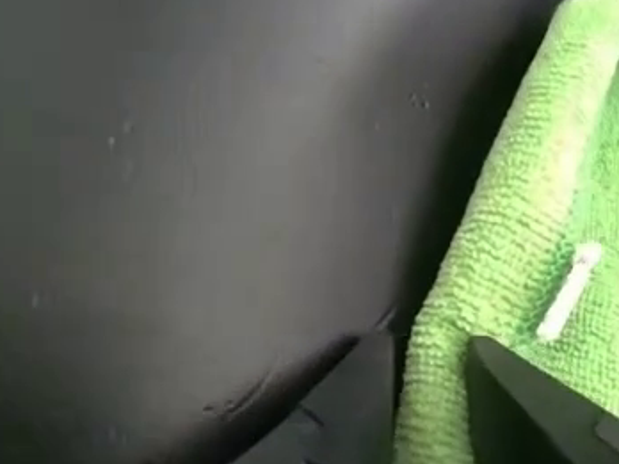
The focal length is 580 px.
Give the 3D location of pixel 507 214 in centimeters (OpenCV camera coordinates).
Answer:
(3.5, -0.3, 9.8)

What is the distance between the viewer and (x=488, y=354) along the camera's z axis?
0.090 m

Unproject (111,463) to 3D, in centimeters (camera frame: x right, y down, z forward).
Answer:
(-2.5, 3.0, 7.5)

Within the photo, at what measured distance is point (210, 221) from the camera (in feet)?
0.279

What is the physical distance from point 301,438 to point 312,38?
2.52 inches

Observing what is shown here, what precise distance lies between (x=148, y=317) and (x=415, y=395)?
0.140 feet

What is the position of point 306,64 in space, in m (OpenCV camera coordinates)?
(0.000, -0.027, 0.097)

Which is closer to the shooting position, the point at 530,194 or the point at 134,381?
the point at 134,381

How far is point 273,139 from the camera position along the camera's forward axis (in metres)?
0.092

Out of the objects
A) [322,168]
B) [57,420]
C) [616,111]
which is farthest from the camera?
[616,111]

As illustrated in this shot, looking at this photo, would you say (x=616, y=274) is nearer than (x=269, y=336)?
No

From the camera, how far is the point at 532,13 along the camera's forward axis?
0.126 meters

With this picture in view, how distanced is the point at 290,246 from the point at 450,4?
0.201 feet

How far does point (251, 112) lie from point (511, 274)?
1.99 inches

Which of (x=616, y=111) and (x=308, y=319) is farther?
(x=616, y=111)

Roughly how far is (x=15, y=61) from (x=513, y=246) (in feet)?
0.256

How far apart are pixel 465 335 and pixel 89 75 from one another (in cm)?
6.7

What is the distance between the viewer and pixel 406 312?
96 millimetres

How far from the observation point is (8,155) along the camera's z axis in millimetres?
75

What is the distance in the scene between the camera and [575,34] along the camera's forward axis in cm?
11.1

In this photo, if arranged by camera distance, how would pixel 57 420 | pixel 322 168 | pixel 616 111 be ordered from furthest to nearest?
pixel 616 111 → pixel 322 168 → pixel 57 420

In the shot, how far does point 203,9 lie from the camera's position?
90mm

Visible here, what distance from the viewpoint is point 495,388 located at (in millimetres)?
80
